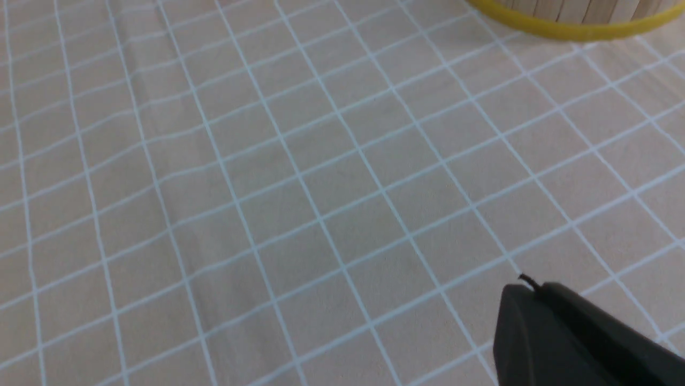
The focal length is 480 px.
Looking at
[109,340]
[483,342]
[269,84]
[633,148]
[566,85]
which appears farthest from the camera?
[269,84]

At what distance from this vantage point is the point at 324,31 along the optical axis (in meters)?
0.42

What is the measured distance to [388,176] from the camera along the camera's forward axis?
343 millimetres

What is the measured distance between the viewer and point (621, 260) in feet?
0.97

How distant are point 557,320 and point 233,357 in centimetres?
23.4

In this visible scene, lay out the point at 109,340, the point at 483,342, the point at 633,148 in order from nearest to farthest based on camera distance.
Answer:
the point at 483,342 < the point at 109,340 < the point at 633,148

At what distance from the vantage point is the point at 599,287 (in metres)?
0.29

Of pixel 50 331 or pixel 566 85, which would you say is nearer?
pixel 50 331

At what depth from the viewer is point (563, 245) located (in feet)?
1.00

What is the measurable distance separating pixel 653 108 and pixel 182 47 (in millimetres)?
380

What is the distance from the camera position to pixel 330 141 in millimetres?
364

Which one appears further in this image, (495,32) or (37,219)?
(495,32)

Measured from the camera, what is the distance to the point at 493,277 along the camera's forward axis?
0.30 m

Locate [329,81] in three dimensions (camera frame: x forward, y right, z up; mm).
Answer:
(392, -13, 95)

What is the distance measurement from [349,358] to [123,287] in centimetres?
15.9

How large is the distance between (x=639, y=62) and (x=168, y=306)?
0.38 metres

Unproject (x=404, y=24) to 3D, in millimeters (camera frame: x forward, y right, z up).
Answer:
(414, 50, 149)

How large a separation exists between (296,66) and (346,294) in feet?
0.67

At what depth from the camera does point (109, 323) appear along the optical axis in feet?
1.02

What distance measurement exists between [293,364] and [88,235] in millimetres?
178

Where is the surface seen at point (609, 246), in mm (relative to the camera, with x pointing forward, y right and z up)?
(302, 164, -30)

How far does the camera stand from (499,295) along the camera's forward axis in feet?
0.96

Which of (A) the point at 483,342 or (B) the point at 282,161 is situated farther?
(B) the point at 282,161
